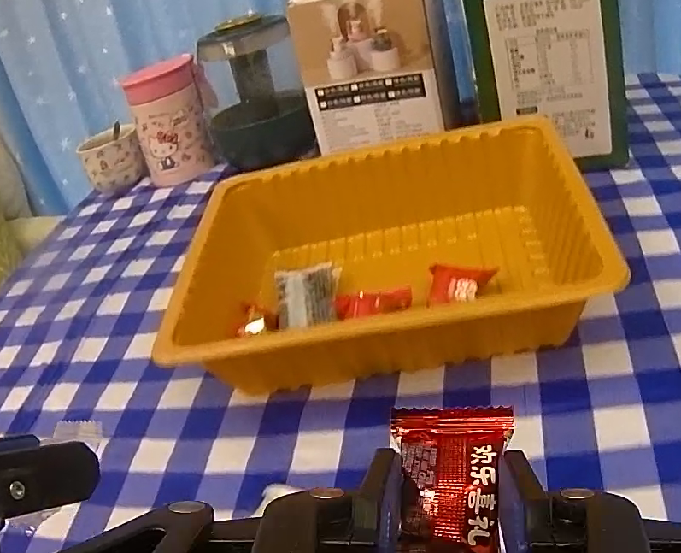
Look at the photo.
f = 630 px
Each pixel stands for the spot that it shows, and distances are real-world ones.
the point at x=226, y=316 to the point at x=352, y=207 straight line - 139 millimetres
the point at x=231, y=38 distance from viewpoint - 652 millimetres
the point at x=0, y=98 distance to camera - 1291 millimetres
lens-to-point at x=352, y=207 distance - 510 millimetres
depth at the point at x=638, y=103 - 641 millimetres
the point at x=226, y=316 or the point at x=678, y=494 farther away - the point at x=226, y=316
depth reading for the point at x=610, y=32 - 459 millimetres
